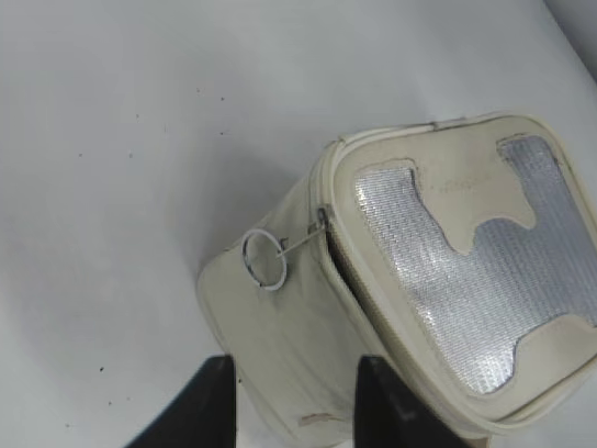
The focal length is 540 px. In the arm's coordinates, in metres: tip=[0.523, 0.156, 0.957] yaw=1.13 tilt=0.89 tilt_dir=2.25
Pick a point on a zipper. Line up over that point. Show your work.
Zipper: at (337, 244)
Going straight down, the gripper lands at: (110, 445)
Offset right in the picture ~ 0.053 m
Offset up in the picture ~ 0.073 m
Picture right, in the arm's axes = (cos(yaw), sin(yaw)) = (cos(1.13), sin(1.13)) = (0.427, 0.904)
Picture up, in the arm's axes = (-sin(yaw), cos(yaw)) = (-0.904, 0.427)
Move = offset right * picture right + offset up * picture up = 0.053 * (0.427, 0.904) + 0.073 * (-0.904, 0.427) = (-0.043, 0.079) m
Target = tip + move = (0.523, 0.156) + (-0.043, 0.079) = (0.480, 0.235) m
Distance to move = sqrt((-0.043)**2 + 0.079**2) = 0.090 m
Lined up before the move (within 0.02 m)? 0.090 >= 0.02, so no
